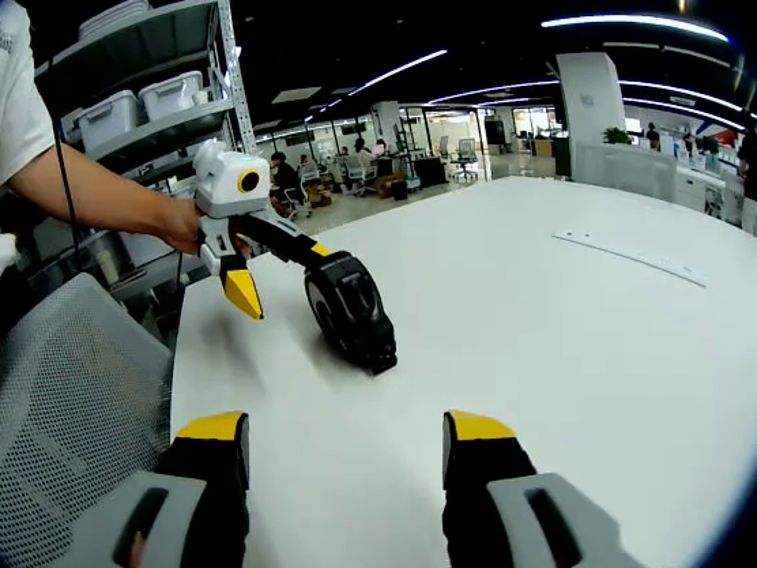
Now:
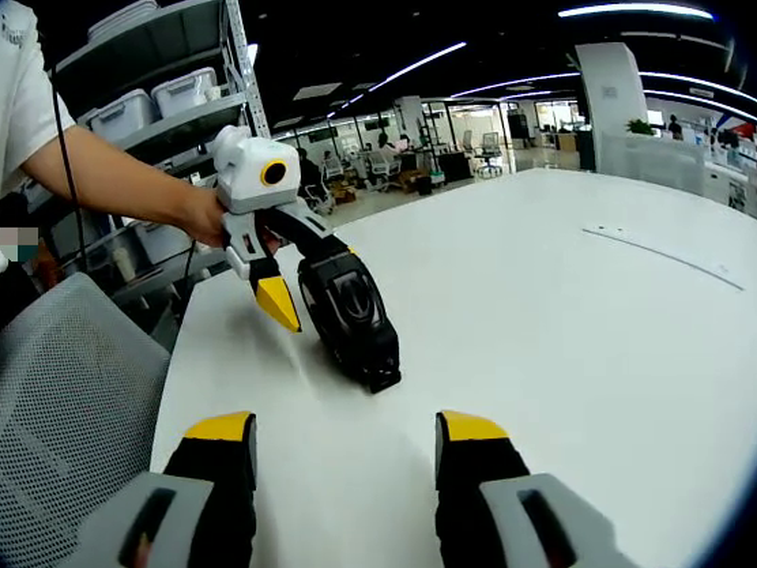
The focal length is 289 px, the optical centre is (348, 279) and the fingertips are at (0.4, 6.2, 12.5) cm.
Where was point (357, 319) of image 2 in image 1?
[362, 313]
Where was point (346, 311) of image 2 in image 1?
[353, 306]
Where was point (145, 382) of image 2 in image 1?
[150, 379]
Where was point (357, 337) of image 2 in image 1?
[360, 328]
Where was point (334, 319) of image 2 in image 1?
[342, 313]
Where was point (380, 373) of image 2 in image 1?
[380, 358]
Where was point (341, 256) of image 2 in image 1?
[345, 260]
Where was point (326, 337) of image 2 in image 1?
[330, 329]
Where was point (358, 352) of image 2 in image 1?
[361, 340]
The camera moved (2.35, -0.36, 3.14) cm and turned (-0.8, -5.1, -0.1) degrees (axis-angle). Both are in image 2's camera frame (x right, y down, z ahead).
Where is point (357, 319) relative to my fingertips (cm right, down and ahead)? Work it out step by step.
Same point in image 1: (362, 313)
Lens distortion: small
Corrected for the turn = (362, 313) rotated by (0.8, 5.1, 0.1) degrees = (388, 309)
Parallax in x = 388 − 357 = 31 px
Pixels from centre = 388 − 348 = 40 px
Depth = (focal length × move right − pixels from centre × move ahead) / parallax = (289 × 2.35 − 40 × 3.14) / 31 = (679.15 − 125.6) / 31 = 553.55 / 31 = 17.9 cm
Right of the camera = (x − centre x) × depth / focal length = (357 − 348) × 17.9 / 289 = 0.6 cm
Down from the camera = (y − centre y) × depth / focal length = (319 − 279) × 17.9 / 289 = 2.5 cm
Offset = (right, down, depth) − fingertips = (0.6, 2.5, 17.9) − (0.4, 6.2, 12.5) = (0.2, -3.7, 5.4) cm
Is that point where the fingertips would close? no
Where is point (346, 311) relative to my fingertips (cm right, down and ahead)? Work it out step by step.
Same point in image 1: (353, 306)
Lens distortion: small
Corrected for the turn = (353, 306) rotated by (0.8, 5.1, 0.1) degrees = (379, 302)
Parallax in x = 379 − 346 = 33 px
Pixels from centre = 379 − 348 = 31 px
Depth = (focal length × move right − pixels from centre × move ahead) / parallax = (289 × 2.35 − 31 × 3.14) / 33 = (679.15 − 97.34) / 33 = 581.81 / 33 = 17.6 cm
Right of the camera = (x − centre x) × depth / focal length = (346 − 348) × 17.6 / 289 = -0.1 cm
Down from the camera = (y − centre y) × depth / focal length = (311 − 279) × 17.6 / 289 = 1.9 cm
Offset = (right, down, depth) − fingertips = (-0.1, 1.9, 17.6) − (0.4, 6.2, 12.5) = (-0.5, -4.3, 5.1) cm
Is that point where the fingertips would close? no
